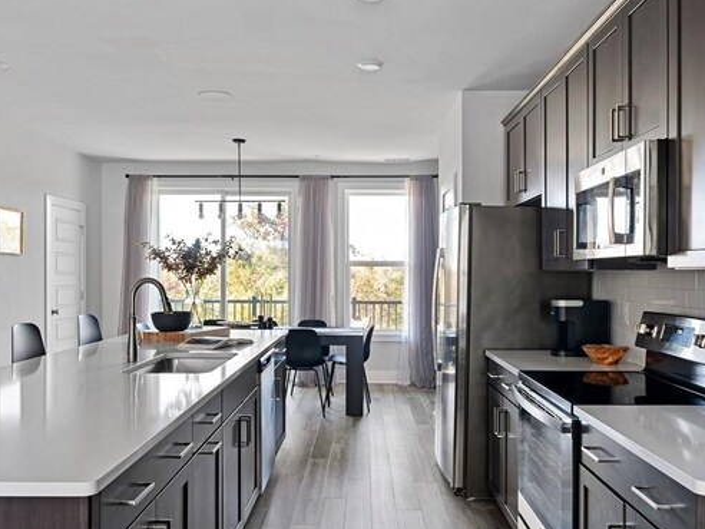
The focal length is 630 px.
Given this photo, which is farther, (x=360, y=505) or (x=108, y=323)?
(x=108, y=323)

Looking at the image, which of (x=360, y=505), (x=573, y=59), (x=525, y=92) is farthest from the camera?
(x=525, y=92)

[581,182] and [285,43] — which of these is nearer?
[581,182]

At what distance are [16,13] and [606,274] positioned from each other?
336cm

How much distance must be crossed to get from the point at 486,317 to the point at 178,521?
2.13 metres

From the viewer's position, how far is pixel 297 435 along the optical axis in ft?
16.5

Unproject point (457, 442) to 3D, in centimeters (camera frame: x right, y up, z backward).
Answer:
(60, -101, -357)

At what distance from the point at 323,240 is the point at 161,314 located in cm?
373

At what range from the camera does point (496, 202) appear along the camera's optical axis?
14.8 ft

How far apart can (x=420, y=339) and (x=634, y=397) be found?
5.06m

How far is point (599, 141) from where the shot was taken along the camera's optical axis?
8.60 feet

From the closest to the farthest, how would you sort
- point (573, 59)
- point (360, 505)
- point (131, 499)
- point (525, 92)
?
point (131, 499), point (573, 59), point (360, 505), point (525, 92)

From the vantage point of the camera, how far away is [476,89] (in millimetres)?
4527

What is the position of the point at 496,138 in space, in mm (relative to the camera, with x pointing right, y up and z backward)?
(1037, 906, -4545)

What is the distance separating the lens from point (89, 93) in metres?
4.71

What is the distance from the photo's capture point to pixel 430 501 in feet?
11.6

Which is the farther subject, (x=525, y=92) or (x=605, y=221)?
(x=525, y=92)

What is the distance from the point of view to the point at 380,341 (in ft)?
24.7

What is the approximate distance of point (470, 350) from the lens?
3538mm

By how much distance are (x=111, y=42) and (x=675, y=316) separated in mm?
3230

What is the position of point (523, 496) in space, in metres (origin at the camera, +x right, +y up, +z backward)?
(0.73, -1.00, -2.68)

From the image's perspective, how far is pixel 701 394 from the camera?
2.22m

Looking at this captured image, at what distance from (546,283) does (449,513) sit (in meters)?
1.37
